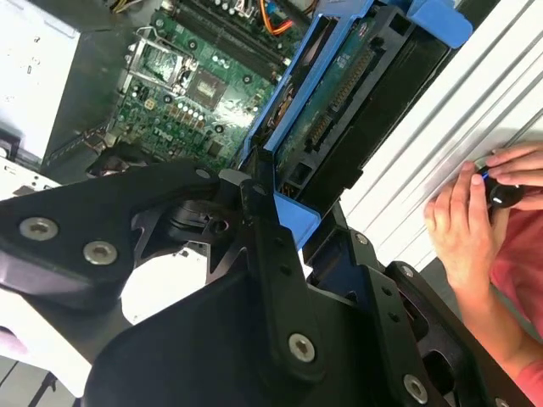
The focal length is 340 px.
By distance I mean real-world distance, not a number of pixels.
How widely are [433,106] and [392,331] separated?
0.440 m

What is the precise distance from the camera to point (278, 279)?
0.076 m

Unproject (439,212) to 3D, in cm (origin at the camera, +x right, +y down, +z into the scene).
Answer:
(24.6, 1.5, 48.8)

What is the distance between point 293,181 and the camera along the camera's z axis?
0.132 m

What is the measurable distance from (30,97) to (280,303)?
33.1cm

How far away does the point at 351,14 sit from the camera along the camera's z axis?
0.419 feet

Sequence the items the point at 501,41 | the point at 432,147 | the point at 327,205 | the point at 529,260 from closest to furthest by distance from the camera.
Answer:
the point at 327,205, the point at 501,41, the point at 432,147, the point at 529,260

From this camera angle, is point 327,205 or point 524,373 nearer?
point 327,205

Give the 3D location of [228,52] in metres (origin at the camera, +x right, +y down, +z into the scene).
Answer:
(-0.049, -0.177, 0.397)

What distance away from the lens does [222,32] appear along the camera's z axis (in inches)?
15.22

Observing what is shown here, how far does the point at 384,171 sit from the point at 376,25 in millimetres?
404

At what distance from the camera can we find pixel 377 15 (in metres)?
0.114

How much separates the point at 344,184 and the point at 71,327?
0.100 m

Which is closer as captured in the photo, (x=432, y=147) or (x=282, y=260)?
(x=282, y=260)

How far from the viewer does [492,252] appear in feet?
1.602

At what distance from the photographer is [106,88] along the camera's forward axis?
38.3 cm

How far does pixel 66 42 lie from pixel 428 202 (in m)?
0.491

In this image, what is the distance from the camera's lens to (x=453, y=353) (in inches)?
3.63

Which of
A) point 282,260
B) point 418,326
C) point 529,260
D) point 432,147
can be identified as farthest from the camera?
point 529,260

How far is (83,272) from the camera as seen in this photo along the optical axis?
0.062 meters

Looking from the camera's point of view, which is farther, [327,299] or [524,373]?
[524,373]

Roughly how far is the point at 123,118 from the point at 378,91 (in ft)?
1.342

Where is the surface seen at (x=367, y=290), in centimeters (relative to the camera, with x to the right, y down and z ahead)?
(2.7, 2.4, 9.2)
